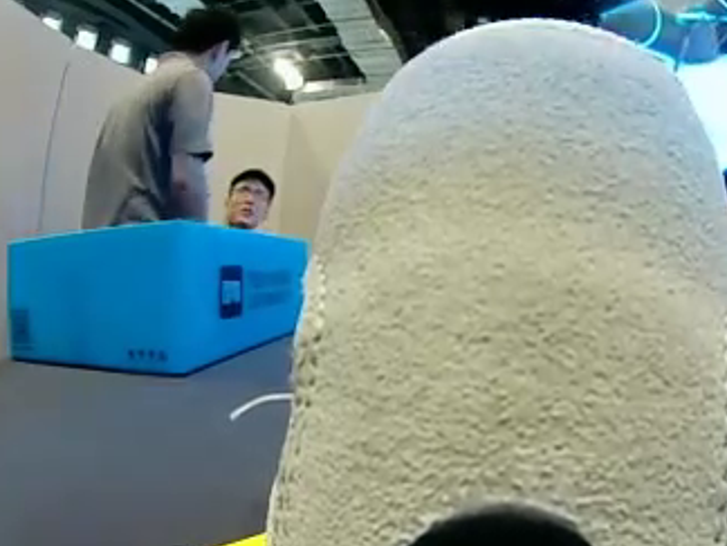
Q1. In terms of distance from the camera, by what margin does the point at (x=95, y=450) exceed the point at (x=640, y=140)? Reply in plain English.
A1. Estimated 17.3 cm.

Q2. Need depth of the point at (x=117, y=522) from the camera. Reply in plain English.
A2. 15.8 cm or so.

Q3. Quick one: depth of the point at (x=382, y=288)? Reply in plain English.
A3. It's about 6.2 cm away.

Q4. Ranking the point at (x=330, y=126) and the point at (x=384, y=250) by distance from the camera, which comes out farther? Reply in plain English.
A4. That would be the point at (x=330, y=126).

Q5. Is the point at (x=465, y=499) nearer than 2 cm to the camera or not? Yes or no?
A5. no

